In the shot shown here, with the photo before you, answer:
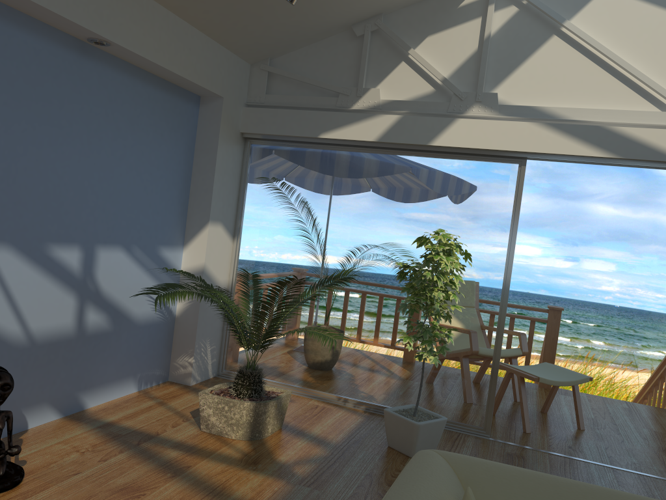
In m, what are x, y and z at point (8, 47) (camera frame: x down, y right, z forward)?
(-0.99, -1.58, 2.82)

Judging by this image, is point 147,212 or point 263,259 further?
point 263,259

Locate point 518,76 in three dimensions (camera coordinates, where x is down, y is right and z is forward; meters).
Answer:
(-1.21, 1.29, 4.02)

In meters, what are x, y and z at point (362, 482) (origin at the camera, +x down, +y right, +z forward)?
(1.24, 0.16, 3.08)

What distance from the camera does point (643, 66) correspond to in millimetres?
3759

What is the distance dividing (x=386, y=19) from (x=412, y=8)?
0.21 metres

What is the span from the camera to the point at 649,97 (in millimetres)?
3744

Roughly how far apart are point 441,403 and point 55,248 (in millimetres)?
2773

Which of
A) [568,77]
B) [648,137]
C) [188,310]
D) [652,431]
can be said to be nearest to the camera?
[648,137]

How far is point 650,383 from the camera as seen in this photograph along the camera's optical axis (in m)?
6.74

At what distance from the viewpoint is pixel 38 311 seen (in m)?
3.20

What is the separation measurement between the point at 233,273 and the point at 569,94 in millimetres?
2852

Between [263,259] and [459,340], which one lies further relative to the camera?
[263,259]

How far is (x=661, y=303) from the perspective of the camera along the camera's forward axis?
9.46 metres

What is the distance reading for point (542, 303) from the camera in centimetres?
1011

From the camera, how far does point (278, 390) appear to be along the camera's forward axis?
12.4 feet

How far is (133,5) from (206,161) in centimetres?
131

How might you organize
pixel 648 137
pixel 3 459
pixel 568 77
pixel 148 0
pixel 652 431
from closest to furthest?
pixel 3 459
pixel 148 0
pixel 648 137
pixel 568 77
pixel 652 431

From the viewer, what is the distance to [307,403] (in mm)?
4322

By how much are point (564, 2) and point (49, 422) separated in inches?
167

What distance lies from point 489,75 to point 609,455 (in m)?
2.78

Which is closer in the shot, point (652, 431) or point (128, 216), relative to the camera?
point (128, 216)

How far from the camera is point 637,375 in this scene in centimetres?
959
